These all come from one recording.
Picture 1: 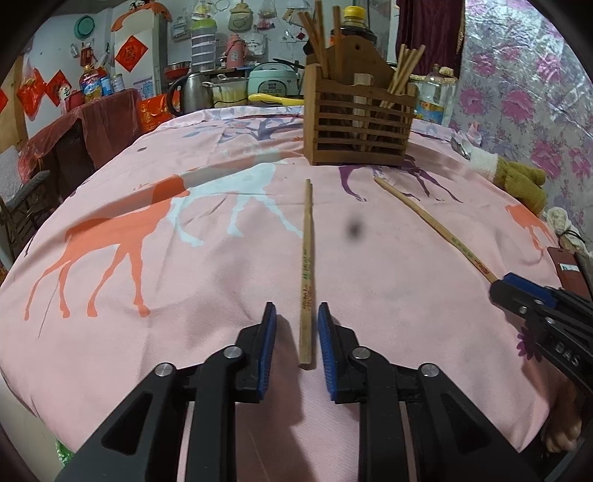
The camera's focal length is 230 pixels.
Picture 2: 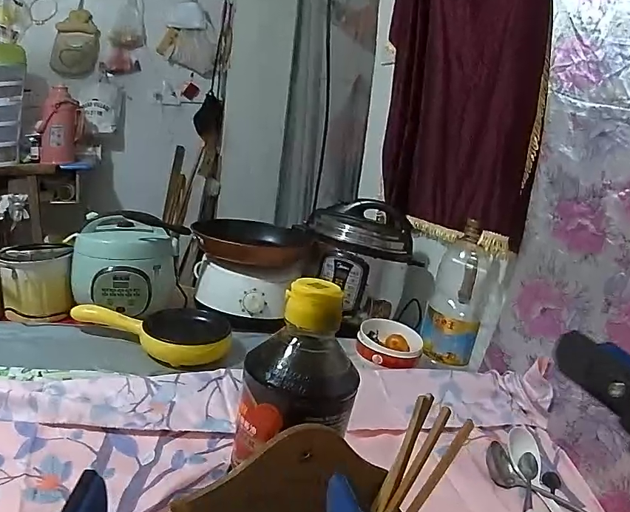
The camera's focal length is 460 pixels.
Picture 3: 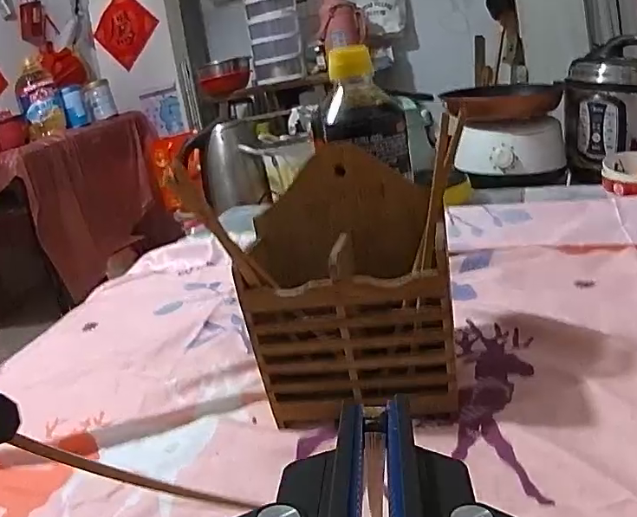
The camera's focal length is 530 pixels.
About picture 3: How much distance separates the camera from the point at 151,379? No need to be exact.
0.49m
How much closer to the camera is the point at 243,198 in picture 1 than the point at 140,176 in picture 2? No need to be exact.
2.05m
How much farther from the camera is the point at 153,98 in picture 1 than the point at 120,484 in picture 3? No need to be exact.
0.98m
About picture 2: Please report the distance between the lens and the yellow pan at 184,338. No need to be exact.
0.68m
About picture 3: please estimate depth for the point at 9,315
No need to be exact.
2.34m
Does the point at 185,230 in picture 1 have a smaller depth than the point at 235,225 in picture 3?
yep
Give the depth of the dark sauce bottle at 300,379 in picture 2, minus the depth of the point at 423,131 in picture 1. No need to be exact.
-0.30m
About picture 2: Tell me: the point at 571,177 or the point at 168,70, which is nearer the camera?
the point at 571,177
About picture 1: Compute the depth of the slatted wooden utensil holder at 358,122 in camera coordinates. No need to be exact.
0.25m
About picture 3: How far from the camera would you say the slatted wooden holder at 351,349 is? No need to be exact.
0.36m
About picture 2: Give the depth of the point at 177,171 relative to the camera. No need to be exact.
2.31m
